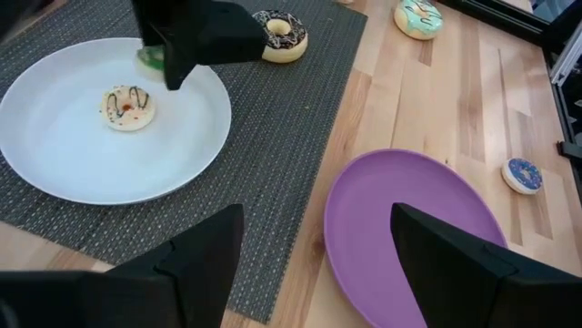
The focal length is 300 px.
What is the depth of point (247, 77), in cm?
36.0
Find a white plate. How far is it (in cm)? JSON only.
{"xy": [94, 164], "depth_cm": 26.1}
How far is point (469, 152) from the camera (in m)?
0.39
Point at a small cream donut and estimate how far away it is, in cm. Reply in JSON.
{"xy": [128, 107], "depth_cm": 27.6}
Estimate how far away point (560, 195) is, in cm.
38.9
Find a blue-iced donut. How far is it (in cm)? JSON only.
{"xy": [520, 172], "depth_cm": 37.1}
